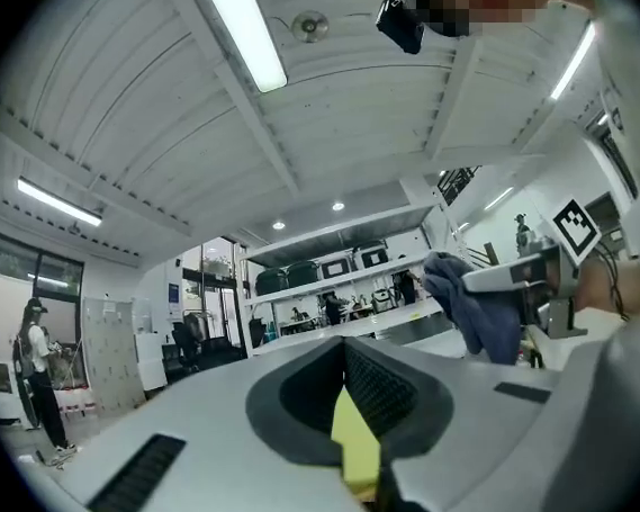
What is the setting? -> An indoor workshop or lab
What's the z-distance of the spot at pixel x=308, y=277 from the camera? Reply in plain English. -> From where the picture was taken, the spot at pixel x=308, y=277 is about 1.53 m away.
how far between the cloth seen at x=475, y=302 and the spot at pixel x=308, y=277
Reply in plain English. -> In the real scene, the cloth seen at x=475, y=302 and the spot at pixel x=308, y=277 are separated by 1.42 m, point to point.
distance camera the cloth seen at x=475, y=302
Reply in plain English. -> The camera is separated from the cloth seen at x=475, y=302 by 0.15 m.
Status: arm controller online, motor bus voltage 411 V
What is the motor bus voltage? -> The motor bus voltage is 411 V.
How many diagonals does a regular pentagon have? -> A regular pentagon has five diagonals.
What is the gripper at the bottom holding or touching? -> Something flat and yellow-green
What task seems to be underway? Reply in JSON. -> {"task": "handling a blue-grey cloth with grippers"}
